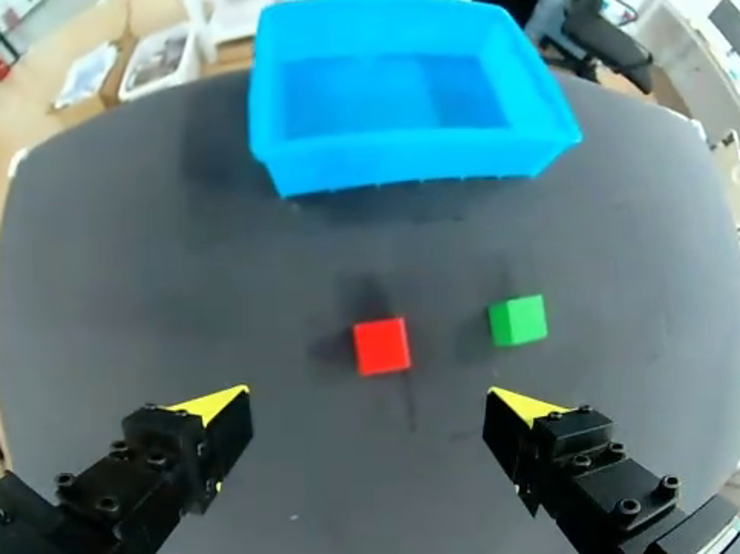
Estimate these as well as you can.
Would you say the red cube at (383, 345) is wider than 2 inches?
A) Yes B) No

B

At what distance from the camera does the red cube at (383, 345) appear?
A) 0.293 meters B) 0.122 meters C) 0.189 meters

C

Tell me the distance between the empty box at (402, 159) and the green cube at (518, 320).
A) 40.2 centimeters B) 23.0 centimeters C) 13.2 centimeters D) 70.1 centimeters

C

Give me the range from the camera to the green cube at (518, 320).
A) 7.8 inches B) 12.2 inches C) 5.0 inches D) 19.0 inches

A

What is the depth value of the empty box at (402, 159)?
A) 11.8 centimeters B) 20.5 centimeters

B

